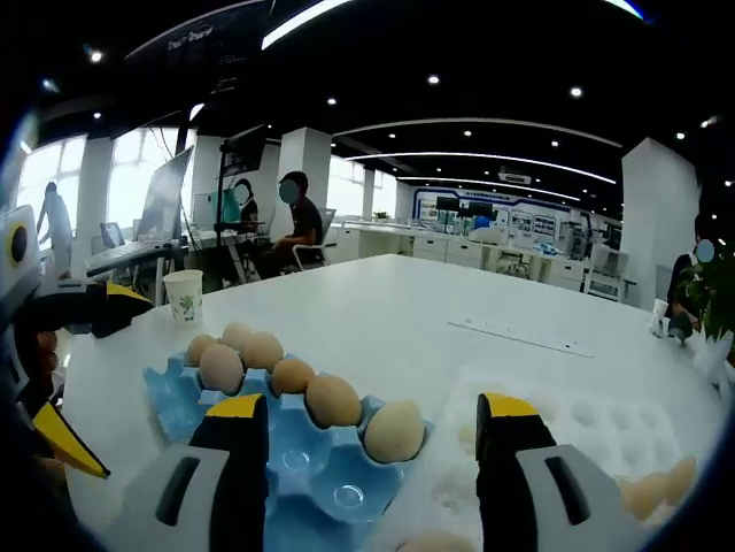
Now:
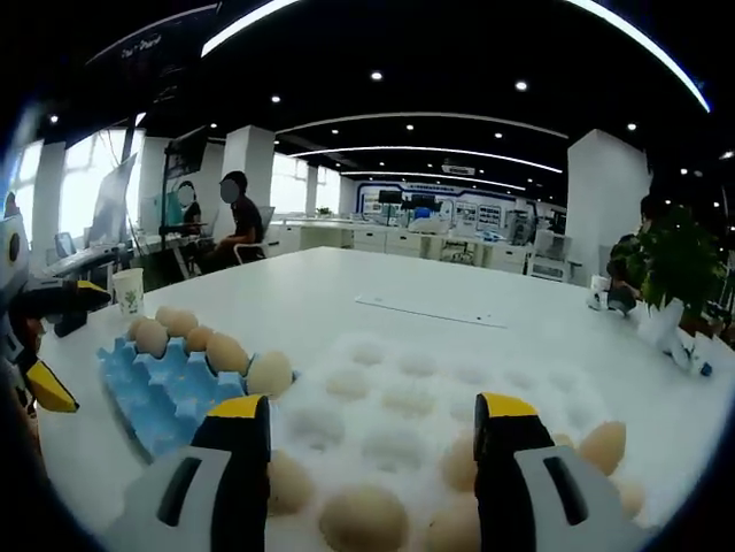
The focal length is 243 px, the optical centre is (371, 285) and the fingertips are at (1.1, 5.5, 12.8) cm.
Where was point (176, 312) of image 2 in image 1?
[249, 335]
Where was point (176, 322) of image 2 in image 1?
[253, 348]
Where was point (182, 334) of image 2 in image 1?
[264, 365]
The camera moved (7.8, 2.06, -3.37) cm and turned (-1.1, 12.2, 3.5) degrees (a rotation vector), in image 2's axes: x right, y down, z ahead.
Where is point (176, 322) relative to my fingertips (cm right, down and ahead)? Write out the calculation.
In image 1: (253, 348)
Lens distortion: too large to triangulate
Depth by eye ≈ 20.9 cm
Right of the camera ≈ -22.3 cm
Down from the camera ≈ 4.3 cm
From the fingertips = (right, down, depth) − fingertips = (-22.3, 4.3, 20.9) − (1.1, 5.5, 12.8) = (-23.4, -1.2, 8.1) cm
Between the fingers? no
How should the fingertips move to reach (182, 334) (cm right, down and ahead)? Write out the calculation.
In image 1: (264, 365)
Lens distortion: too large to triangulate
Depth by eye ≈ 20.6 cm
Right of the camera ≈ -21.1 cm
Down from the camera ≈ 5.4 cm
From the fingertips = (right, down, depth) − fingertips = (-21.1, 5.4, 20.6) − (1.1, 5.5, 12.8) = (-22.2, -0.1, 7.8) cm
Between the fingers? no
